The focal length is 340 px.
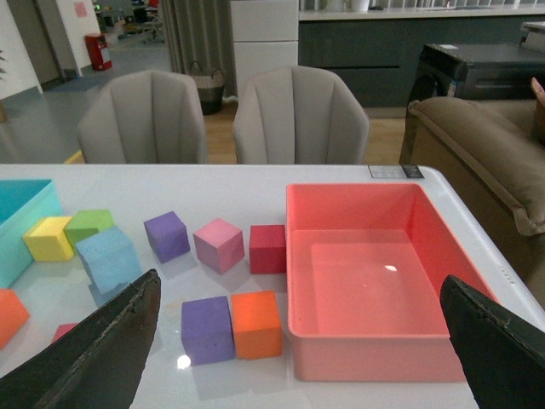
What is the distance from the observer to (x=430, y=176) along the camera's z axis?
33.75 inches

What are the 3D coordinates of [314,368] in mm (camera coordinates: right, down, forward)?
(49, 189, 399)

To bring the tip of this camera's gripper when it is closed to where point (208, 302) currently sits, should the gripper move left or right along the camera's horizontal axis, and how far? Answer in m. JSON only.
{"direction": "left", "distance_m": 0.094}

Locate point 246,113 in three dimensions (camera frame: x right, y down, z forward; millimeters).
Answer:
(-85, -305, 1093)

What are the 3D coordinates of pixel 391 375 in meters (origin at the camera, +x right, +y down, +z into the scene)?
(0.142, 0.201, 0.405)

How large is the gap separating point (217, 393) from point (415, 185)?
18.30 inches

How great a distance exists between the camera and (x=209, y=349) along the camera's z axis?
1.407 feet

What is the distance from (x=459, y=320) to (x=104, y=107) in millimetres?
1291

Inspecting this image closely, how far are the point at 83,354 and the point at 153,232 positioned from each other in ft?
1.787

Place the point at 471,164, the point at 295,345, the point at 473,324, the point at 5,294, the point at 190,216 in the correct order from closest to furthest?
the point at 473,324 < the point at 295,345 < the point at 5,294 < the point at 190,216 < the point at 471,164

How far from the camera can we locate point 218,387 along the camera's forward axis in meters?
0.418

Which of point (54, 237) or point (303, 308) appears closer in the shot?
point (303, 308)

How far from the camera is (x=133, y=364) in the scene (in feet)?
0.274

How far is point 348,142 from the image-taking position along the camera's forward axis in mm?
1152

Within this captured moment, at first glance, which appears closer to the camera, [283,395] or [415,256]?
[283,395]

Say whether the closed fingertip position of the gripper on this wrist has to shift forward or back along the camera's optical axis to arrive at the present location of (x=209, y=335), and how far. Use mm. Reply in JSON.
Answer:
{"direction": "forward", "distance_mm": 314}

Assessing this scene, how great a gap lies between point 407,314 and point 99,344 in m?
0.504

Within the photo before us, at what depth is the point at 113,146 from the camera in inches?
47.66

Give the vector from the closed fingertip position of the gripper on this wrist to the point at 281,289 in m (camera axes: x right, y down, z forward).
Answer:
(0.006, 0.109, 0.451)

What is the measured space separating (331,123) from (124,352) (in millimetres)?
1168

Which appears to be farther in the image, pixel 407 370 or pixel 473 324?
pixel 407 370

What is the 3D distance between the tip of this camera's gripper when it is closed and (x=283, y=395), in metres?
0.370

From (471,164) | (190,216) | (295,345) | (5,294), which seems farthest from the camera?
(471,164)

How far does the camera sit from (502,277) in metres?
0.565

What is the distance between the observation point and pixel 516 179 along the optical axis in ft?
3.188

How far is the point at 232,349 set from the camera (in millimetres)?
438

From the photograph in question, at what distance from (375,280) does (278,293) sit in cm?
16.1
